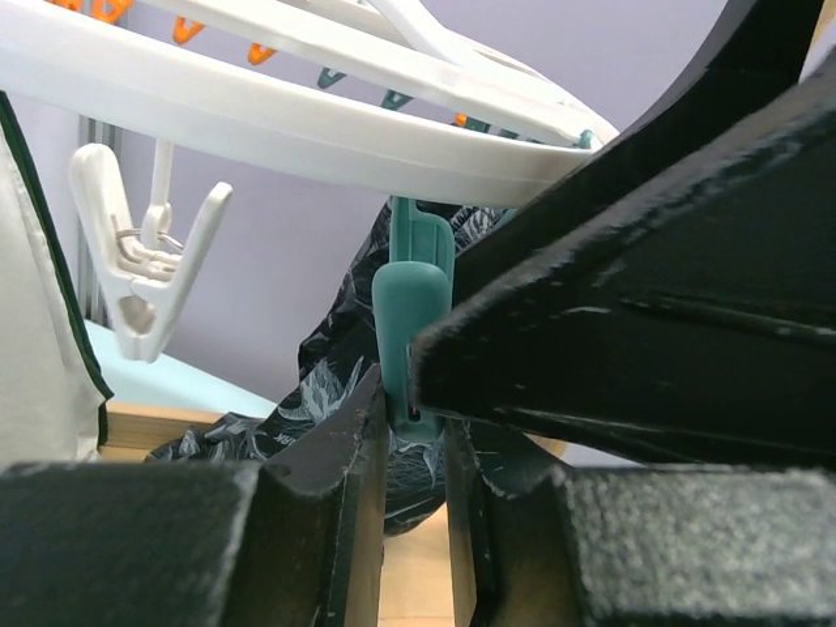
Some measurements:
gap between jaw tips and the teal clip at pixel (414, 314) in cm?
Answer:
3.5
